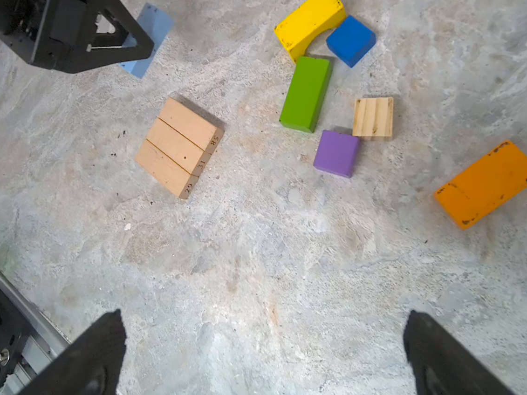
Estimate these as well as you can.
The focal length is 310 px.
If a tracker's offset is estimated x minus true x (rightward positive), and it put the estimate on the orange bar at x=487, y=182 when the truth was the yellow bar at x=308, y=20, is the offset negative or positive? Answer: Positive.
Does moving the purple cube at x=336, y=153 a short way to the right in the image take it farther from the orange bar at x=487, y=182? Answer: No.
Is nudging the dark-blue cube at x=350, y=40 to the left in the camera frame the way to close the gap between it and the gripper? Answer: Yes.
If the dark-blue cube at x=350, y=40 were pushed to the left in the image, would it end up nearer the photo's centre? Answer: Yes.
